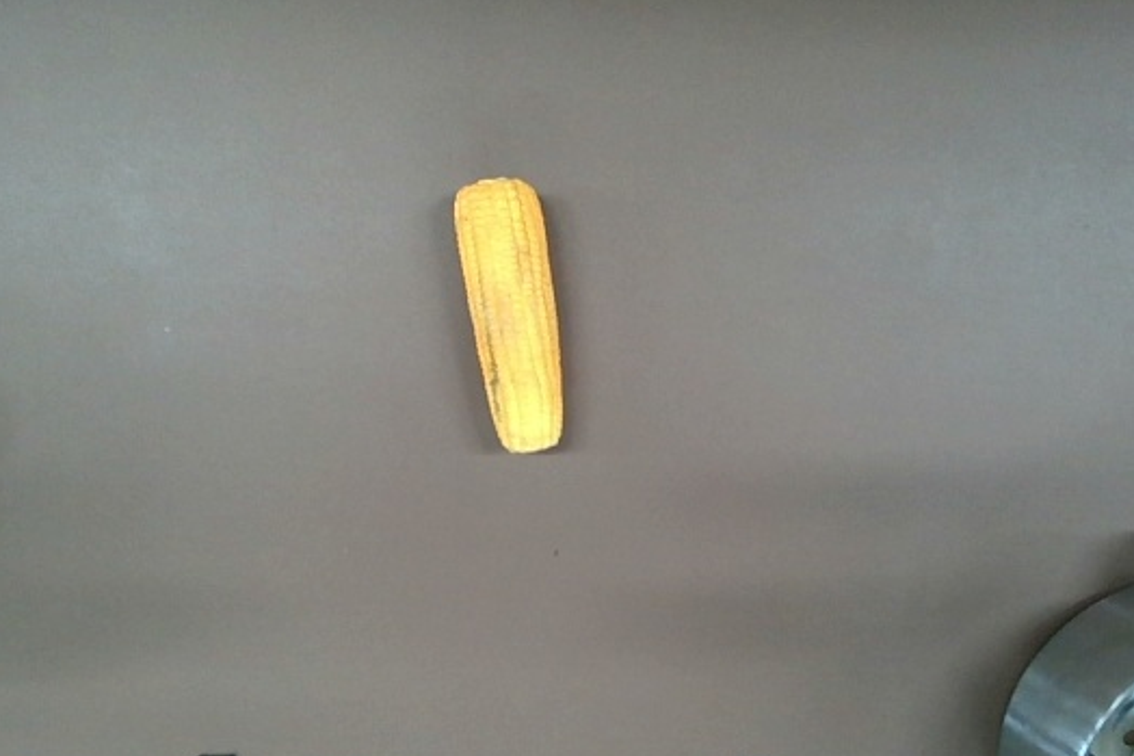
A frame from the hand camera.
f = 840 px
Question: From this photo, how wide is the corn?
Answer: Maybe 1.8 in.

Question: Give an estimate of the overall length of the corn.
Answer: 5.9 in, roughly.

